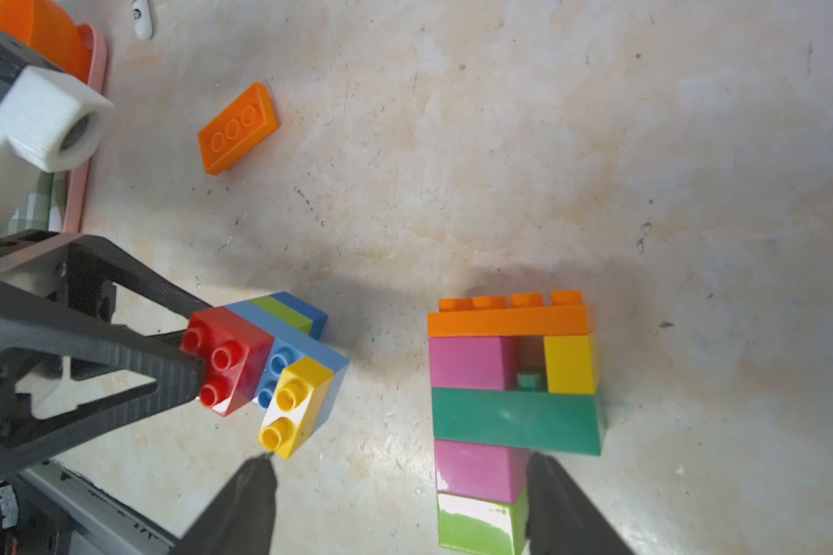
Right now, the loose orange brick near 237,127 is 25 cm from the gripper tips.
